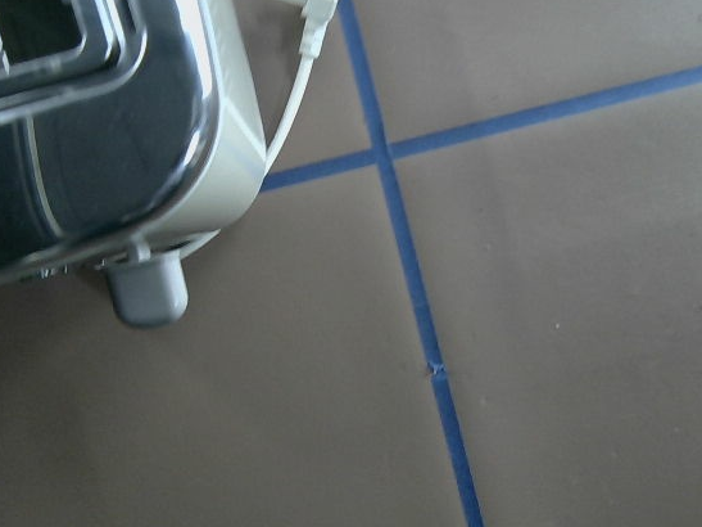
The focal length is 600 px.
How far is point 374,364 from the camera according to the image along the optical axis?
35.7 cm

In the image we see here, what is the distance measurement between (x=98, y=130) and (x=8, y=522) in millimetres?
299

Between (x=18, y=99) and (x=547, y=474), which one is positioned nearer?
(x=18, y=99)

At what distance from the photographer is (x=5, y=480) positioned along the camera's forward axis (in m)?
0.351

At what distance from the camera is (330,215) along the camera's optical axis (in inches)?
13.81

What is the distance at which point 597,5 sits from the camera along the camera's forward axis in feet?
1.149

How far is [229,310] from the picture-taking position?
351 mm

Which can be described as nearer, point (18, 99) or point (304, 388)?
point (18, 99)

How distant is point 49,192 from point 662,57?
1.126ft

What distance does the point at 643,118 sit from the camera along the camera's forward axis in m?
0.356

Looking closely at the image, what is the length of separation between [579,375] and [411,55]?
0.215 m

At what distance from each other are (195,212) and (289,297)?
15.1 centimetres

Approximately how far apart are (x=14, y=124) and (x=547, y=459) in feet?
1.092

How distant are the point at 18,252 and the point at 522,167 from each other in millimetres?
276

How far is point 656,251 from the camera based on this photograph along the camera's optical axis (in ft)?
1.185

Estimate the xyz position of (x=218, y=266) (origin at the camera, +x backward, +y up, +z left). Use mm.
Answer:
(-349, -2, 78)

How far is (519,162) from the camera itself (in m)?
0.354

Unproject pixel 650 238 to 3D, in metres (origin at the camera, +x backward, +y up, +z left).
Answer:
(-0.360, 0.015, -0.178)

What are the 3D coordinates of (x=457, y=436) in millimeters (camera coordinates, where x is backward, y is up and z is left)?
(-362, -104, -64)

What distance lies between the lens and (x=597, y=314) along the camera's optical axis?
362 mm

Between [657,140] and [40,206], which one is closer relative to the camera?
[40,206]
